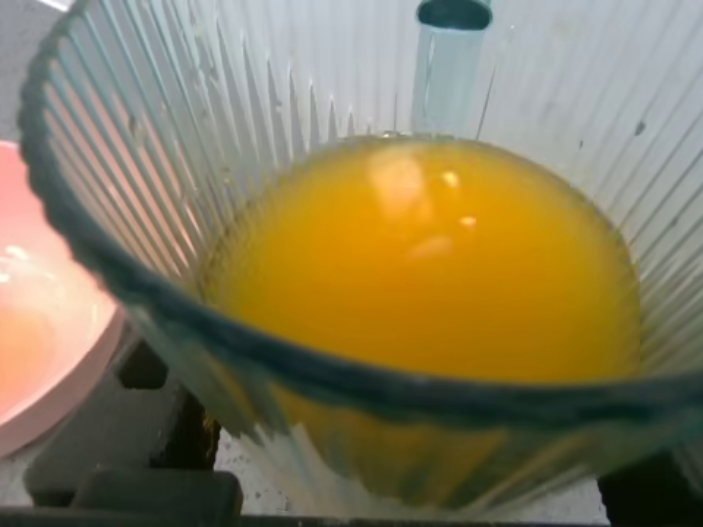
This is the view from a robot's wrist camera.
The point at column 25, row 403 is how far from the camera in metres? Answer in JSON.
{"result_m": 0.153}
For this image, determine the depth of the point at column 34, row 349. Give it in metres. Answer in JSON.
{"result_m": 0.232}
depth from camera for the point at column 32, row 38
Give it in metres. Answer in JSON.
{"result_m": 0.390}
Would you say the point at column 3, row 309 lies more than 0.4 m from where the camera is? Answer in JSON.
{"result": false}
Work out how far the point at column 18, row 469 is from the camera's viewpoint. Give it in metres. Answer in JSON.
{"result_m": 0.203}
What's the depth of the point at column 53, row 299 in this frame in metres? Answer in JSON.
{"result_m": 0.240}
What's the z-distance of the point at column 0, row 193 from the camera in metres? Answer in JSON.
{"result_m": 0.224}
